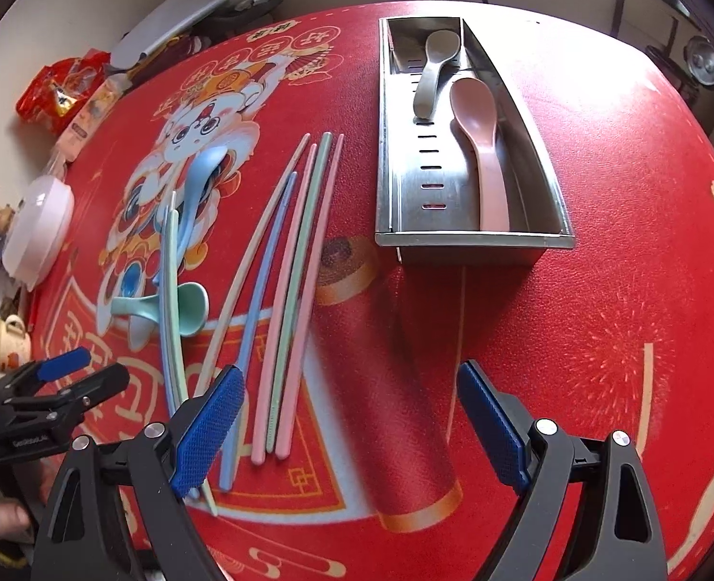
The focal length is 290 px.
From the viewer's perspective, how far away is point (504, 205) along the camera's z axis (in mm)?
148

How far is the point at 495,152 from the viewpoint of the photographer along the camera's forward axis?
15.7 centimetres

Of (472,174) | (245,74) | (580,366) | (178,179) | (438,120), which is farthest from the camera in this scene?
(245,74)

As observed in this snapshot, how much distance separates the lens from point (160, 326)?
0.573ft

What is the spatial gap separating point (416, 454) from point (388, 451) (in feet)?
0.05

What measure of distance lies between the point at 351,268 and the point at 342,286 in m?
0.01

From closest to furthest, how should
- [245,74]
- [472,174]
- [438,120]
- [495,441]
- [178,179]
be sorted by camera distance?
[495,441] → [472,174] → [438,120] → [178,179] → [245,74]

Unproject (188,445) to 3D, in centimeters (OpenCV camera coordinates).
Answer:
(-4.7, 4.4, 6.5)

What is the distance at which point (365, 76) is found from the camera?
0.776ft

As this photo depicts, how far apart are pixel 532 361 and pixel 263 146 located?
259 mm

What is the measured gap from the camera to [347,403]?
0.494 feet

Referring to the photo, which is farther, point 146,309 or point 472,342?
point 146,309

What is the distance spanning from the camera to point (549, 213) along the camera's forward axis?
0.408 feet

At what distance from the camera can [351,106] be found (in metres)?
0.22

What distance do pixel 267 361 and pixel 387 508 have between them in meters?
0.11

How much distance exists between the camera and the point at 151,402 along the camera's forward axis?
0.581 ft

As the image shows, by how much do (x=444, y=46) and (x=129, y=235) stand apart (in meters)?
0.38

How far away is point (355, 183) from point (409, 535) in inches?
8.75

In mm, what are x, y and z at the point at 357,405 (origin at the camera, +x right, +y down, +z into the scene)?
(1, 61, 149)

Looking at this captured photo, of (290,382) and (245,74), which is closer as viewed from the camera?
(290,382)

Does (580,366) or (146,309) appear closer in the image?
(580,366)

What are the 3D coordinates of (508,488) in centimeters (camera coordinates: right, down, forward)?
(8.2, 10.5, 11.6)

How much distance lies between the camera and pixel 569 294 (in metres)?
0.14
